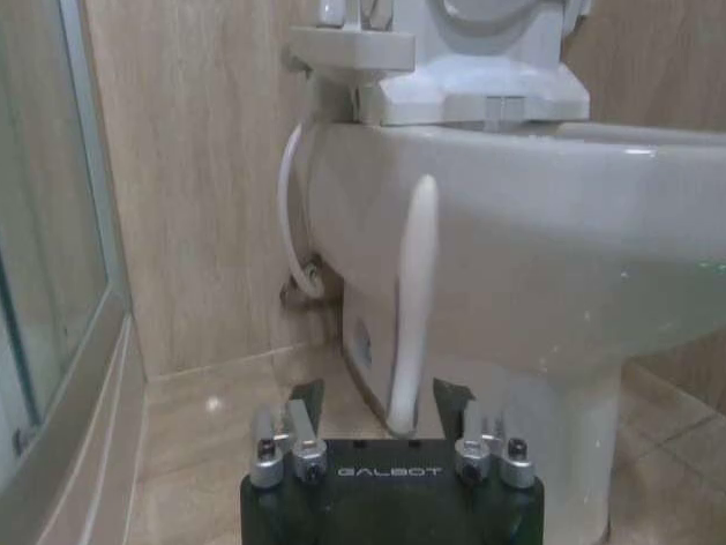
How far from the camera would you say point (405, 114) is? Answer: Close to 508 millimetres.
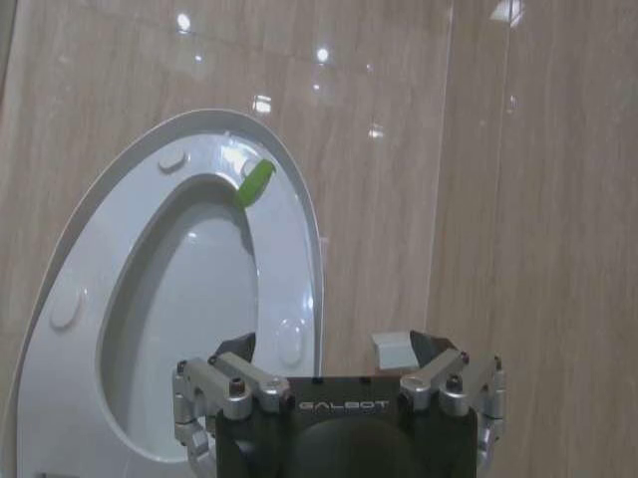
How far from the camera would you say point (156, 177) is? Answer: Close to 494 millimetres.
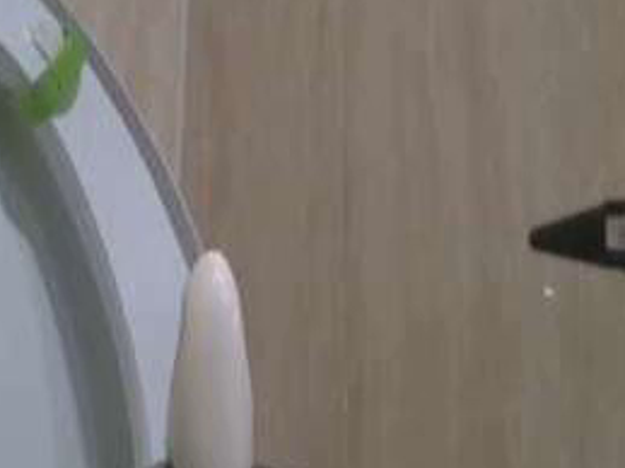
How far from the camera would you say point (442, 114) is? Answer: Close to 877 millimetres.
